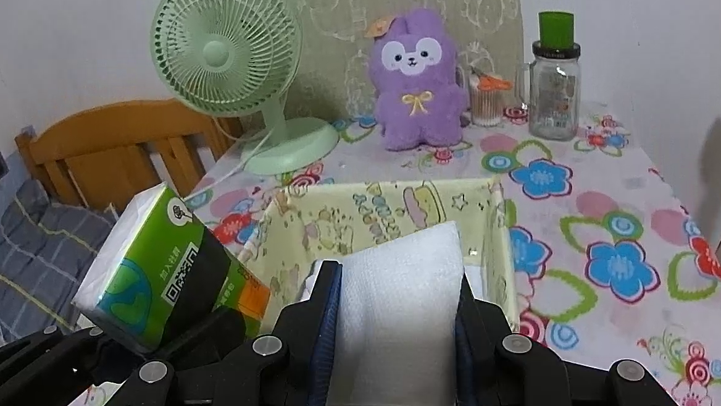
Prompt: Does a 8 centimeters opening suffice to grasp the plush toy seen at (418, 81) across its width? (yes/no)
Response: no

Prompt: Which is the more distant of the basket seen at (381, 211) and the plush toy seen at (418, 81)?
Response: the plush toy

